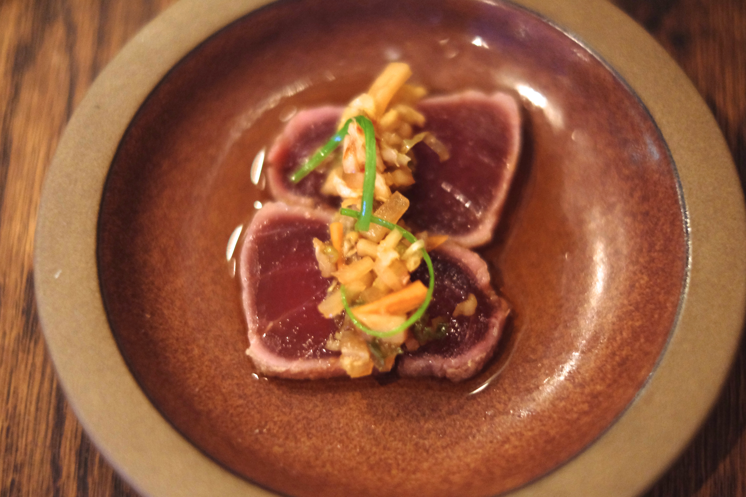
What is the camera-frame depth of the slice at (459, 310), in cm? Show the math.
Edges: (452, 241), (411, 376)
True size across the view ≈ 4.6 cm
Size in pixels = √((452 - 411)² + (376 - 241)²) = 141 px
Focal length ≈ 1090 px
Depth = focal length · true size / size in pixels = 1090 · 4.6 / 141 = 35.6 cm
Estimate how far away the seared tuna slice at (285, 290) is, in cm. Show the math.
Edges: (279, 202), (294, 378)
True size across the view ≈ 5.8 cm
Size in pixels = √((294 - 279)² + (378 - 202)²) = 177 px
Depth = focal length · true size / size in pixels = 1090 · 5.8 / 177 = 35.7 cm
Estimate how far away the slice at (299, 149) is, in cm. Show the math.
Edges: (311, 108), (311, 207)
True size across the view ≈ 3.4 cm
Size in pixels = 207 - 108 = 99 px
Depth = focal length · true size / size in pixels = 1090 · 3.4 / 99 = 37.4 cm
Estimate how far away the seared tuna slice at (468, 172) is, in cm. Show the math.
Edges: (469, 90), (469, 247)
True size across the view ≈ 5.4 cm
Size in pixels = 247 - 90 = 157 px
Depth = focal length · true size / size in pixels = 1090 · 5.4 / 157 = 37.5 cm
